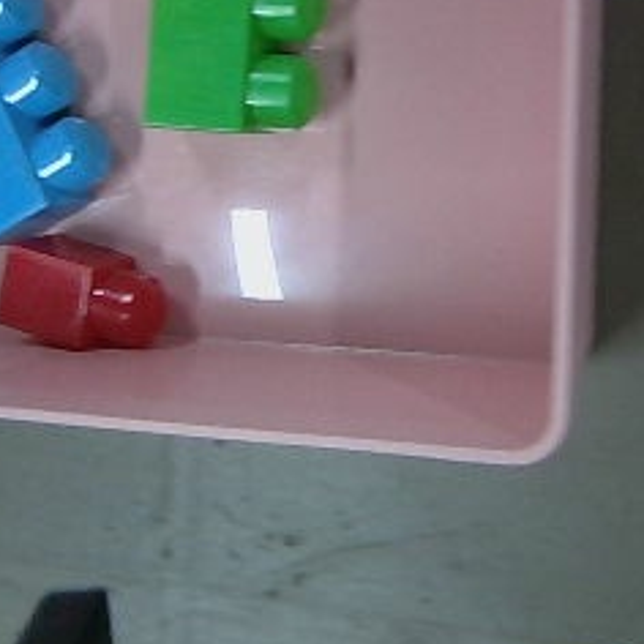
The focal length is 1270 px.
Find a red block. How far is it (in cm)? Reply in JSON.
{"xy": [75, 293], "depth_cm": 46.4}
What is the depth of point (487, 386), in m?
0.415
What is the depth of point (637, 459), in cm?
43.8
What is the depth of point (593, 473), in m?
0.443
